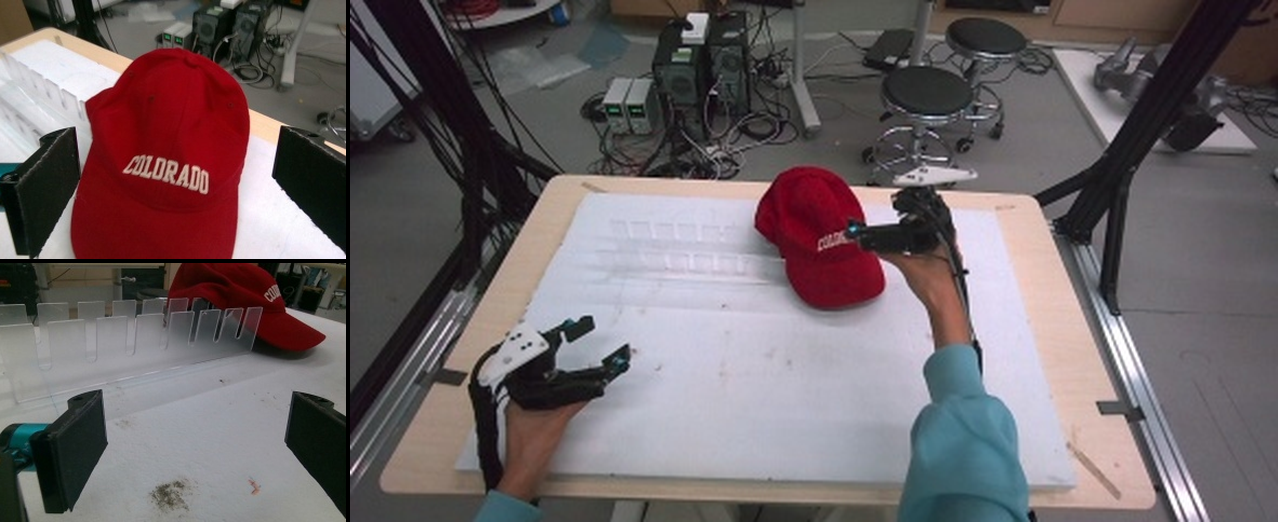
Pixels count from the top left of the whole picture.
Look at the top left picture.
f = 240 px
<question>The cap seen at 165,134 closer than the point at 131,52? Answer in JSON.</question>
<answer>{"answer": true}</answer>
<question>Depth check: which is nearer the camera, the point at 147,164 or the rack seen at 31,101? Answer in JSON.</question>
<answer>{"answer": "point at 147,164"}</answer>
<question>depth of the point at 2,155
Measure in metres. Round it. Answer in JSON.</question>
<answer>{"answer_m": 0.29}</answer>
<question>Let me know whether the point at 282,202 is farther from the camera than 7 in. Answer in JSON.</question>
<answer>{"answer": true}</answer>
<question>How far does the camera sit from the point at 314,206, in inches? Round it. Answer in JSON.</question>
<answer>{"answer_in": 3}</answer>
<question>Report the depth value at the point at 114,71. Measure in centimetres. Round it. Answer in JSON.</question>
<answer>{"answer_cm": 44}</answer>
